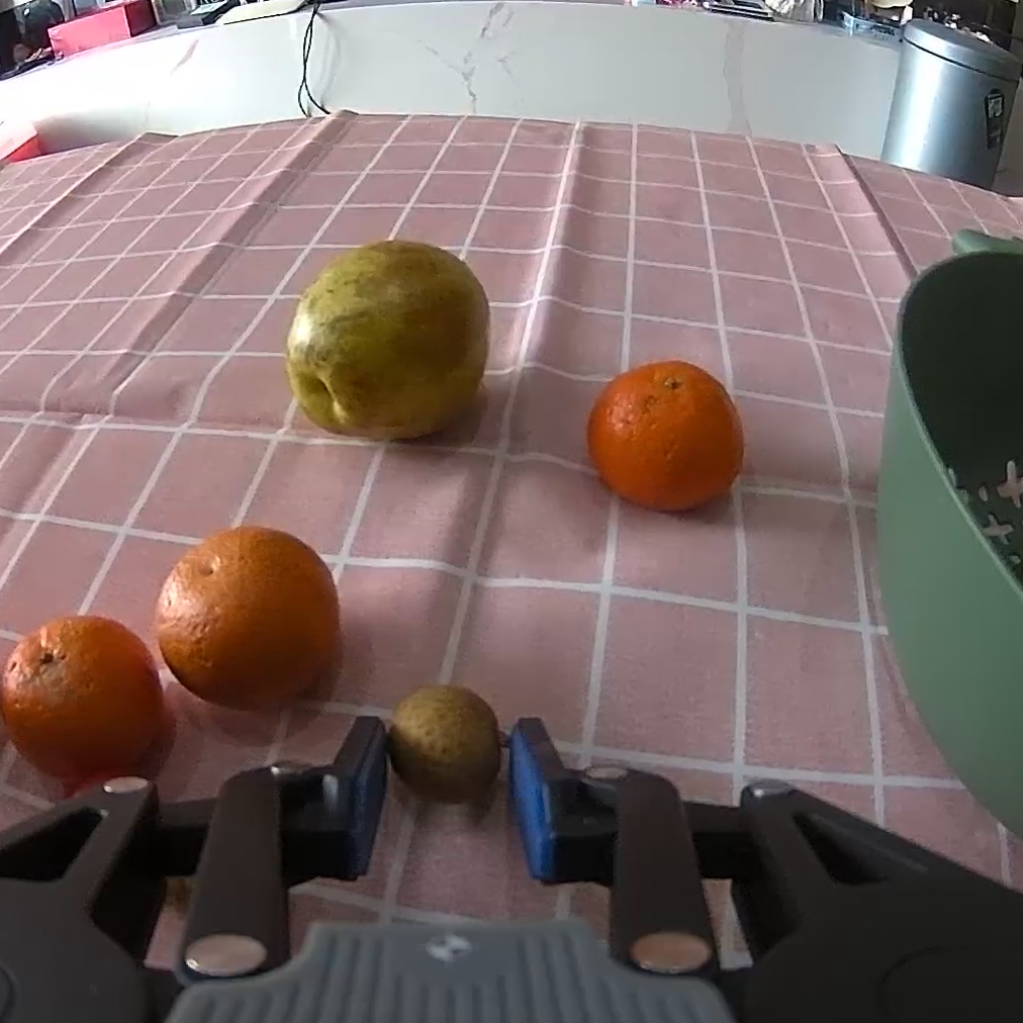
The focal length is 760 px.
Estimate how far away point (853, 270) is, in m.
0.32
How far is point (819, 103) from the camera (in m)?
1.26
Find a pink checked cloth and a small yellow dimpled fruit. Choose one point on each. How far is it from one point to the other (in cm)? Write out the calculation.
Pink checked cloth: at (20, 388), depth ≈ 29.0 cm
Small yellow dimpled fruit: at (442, 731), depth ≈ 14.4 cm
Difference in the image plane ≈ 21.6 cm
Depth difference = 29.0 - 14.4 = 14.6 cm
Total distance = sqrt(difference in the image plane^2 + depth difference^2) = sqrt(21.6^2 + 14.6^2) = 26.1 cm
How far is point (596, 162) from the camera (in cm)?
39.7
